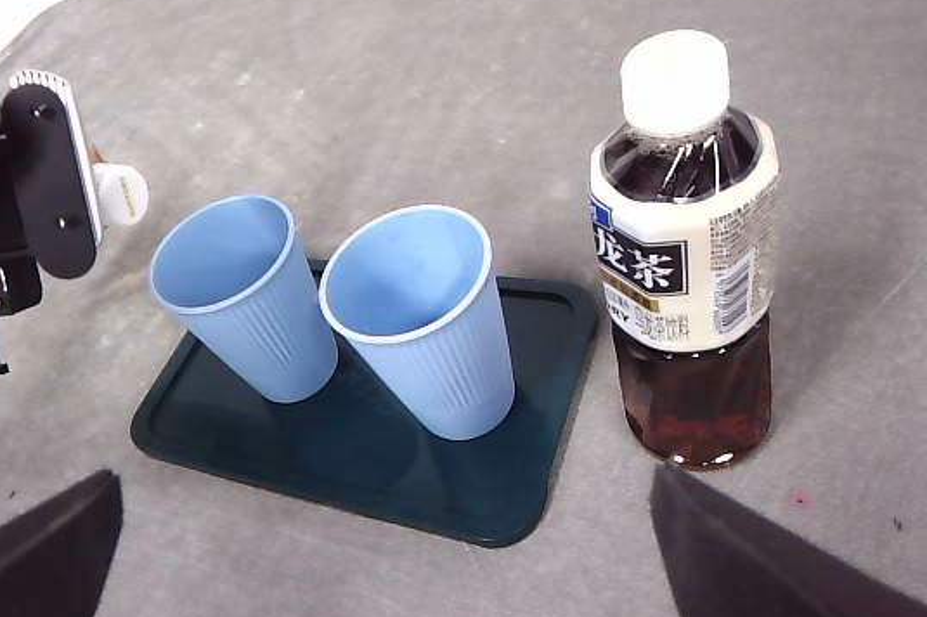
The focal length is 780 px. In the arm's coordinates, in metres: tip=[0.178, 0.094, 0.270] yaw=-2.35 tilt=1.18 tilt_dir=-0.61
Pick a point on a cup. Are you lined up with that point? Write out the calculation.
Cup: pixel (227, 271)
Where the gripper would land if it went straight down: below the picture
Error right in the picture ≈ -0.161 m
Error up in the picture ≈ 0.267 m
Picture right, in the arm's axes = (cos(yaw), sin(yaw)) = (cos(-2.35), sin(-2.35)) = (-0.703, -0.711)
Picture up, in the arm's axes = (-sin(yaw), cos(yaw)) = (0.711, -0.703)
Move = error right * picture right + error up * picture up = -0.161 * (-0.703, -0.711) + 0.267 * (0.711, -0.703) = (0.303, -0.073) m
New position = tip + move = (0.178, 0.094) + (0.303, -0.073) = (0.481, 0.021) m
Length of the move = sqrt(0.303^2 + (-0.073)^2) = 0.312 m
Lined up (within 0.02 m)? 0.312 >= 0.02, so no
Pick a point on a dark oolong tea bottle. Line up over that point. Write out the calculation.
Dark oolong tea bottle: pixel (681, 207)
Where the gripper would land if it went straight down: below the picture
Error right in the picture ≈ 0.069 m
Error up in the picture ≈ 0.131 m
Picture right, in the arm's axes = (cos(yaw), sin(yaw)) = (cos(-2.35), sin(-2.35)) = (-0.703, -0.711)
Picture up, in the arm's axes = (-sin(yaw), cos(yaw)) = (0.711, -0.703)
Move = error right * picture right + error up * picture up = 0.069 * (-0.703, -0.711) + 0.131 * (0.711, -0.703) = (0.045, -0.141) m
New position = tip + move = (0.178, 0.094) + (0.045, -0.141) = (0.223, -0.047) m
Length of the move = sqrt(0.045^2 + (-0.141)^2) = 0.148 m
Lined up to begin with (within 0.02 m)? 0.148 >= 0.02, so no
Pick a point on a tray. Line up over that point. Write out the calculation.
Tray: pixel (347, 449)
Where the gripper would land if it went straight down: below the picture
Error right in the picture ≈ -0.115 m
Error up in the picture ≈ 0.182 m
Picture right, in the arm's axes = (cos(yaw), sin(yaw)) = (cos(-2.35), sin(-2.35)) = (-0.703, -0.711)
Picture up, in the arm's axes = (-sin(yaw), cos(yaw)) = (0.711, -0.703)
Move = error right * picture right + error up * picture up = -0.115 * (-0.703, -0.711) + 0.182 * (0.711, -0.703) = (0.210, -0.046) m
New position = tip + move = (0.178, 0.094) + (0.210, -0.046) = (0.388, 0.048) m
Length of the move = sqrt(0.210^2 + (-0.046)^2) = 0.215 m
Lined up to begin with (within 0.02 m)? 0.215 >= 0.02, so no
